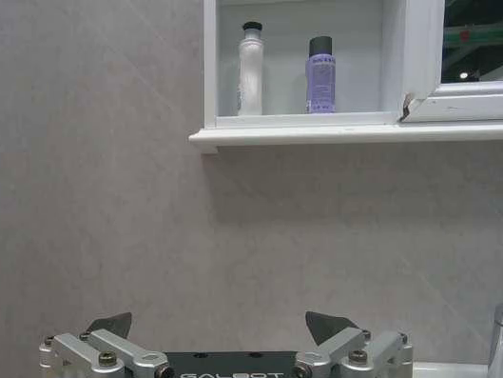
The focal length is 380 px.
Ignore everything else; how wide is the white bottle?
Answer:
Approximately 3.5 cm.
Before I go further, how long is the white bottle?
Answer:
Approximately 14.2 cm.
Camera-to-white bottle range?
Answer:
Approximately 56.7 cm.
